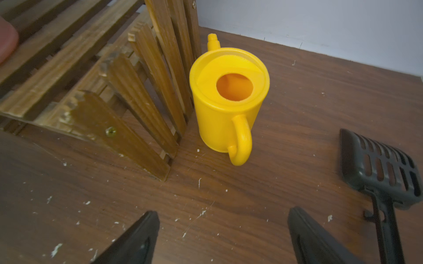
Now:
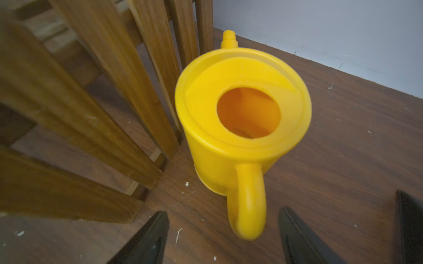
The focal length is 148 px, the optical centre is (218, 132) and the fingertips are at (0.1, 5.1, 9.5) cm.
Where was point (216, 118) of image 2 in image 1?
[217, 93]
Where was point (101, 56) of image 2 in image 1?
[150, 67]
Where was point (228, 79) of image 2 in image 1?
[220, 70]
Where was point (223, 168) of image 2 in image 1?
[224, 122]
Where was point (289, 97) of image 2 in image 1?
[256, 75]
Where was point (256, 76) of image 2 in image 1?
[236, 65]
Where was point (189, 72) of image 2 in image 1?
[195, 68]
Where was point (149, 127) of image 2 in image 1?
[171, 110]
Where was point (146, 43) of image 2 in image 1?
[165, 54]
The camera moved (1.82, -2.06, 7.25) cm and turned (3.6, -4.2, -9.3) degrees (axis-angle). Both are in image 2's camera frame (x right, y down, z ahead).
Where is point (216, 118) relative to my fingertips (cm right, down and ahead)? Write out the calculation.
Same point in image 1: (217, 93)
Lens distortion: small
Corrected for the turn = (217, 93) rotated by (-3.6, 4.2, 9.3) degrees = (233, 104)
Disparity in x = 233 - 216 = 17 px
Pixels from centre = 233 - 218 = 15 px
Depth = (focal length * move right - pixels from centre * move ahead) / disparity = (148 * 1.82 - 15 * 7.25) / 17 = (269.36 - 108.75) / 17 = 160.61 / 17 = 9.4 cm
Right of the camera = (x - centre x) * depth / focal length = (216 - 218) * 9.4 / 148 = -0.1 cm
Down from the camera = (y - centre y) * depth / focal length = (118 - 132) * 9.4 / 148 = -0.9 cm
Offset = (right, down, depth) - fingertips = (-0.1, -0.9, 9.4) - (0.1, 5.1, 9.5) = (-0.2, -6.0, -0.1) cm
Between the fingers? no
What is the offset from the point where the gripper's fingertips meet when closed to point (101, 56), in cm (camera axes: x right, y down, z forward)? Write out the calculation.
Same point in image 1: (150, 67)
Lens distortion: small
Corrected for the turn = (150, 67) rotated by (-3.6, 4.2, 9.3) degrees = (174, 71)
Disparity in x = 174 - 101 = 73 px
Pixels from centre = 174 - 218 = -44 px
Depth = (focal length * move right - pixels from centre * move ahead) / disparity = (148 * 1.82 - (-44) * 7.25) / 73 = (269.36 - (-319)) / 73 = 588.36 / 73 = 8.1 cm
Right of the camera ≈ -6.4 cm
Down from the camera ≈ -3.9 cm
Offset = (right, down, depth) - fingertips = (-6.4, -3.9, 8.1) - (0.1, 5.1, 9.5) = (-6.5, -9.0, -1.4) cm
Between the fingers? no
